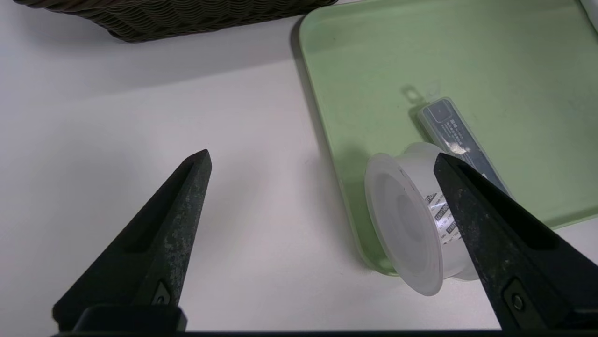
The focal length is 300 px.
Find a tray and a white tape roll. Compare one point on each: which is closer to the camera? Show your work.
Tray: pixel (501, 54), depth ≈ 32.3 cm
White tape roll: pixel (412, 199), depth ≈ 18.7 cm
Depths: 18.7 < 32.3
Closer to the camera: white tape roll
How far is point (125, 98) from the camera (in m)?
0.281
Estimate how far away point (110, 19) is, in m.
0.239
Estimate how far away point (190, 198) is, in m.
0.098
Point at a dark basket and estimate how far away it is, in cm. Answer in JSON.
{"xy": [138, 20], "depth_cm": 25.0}
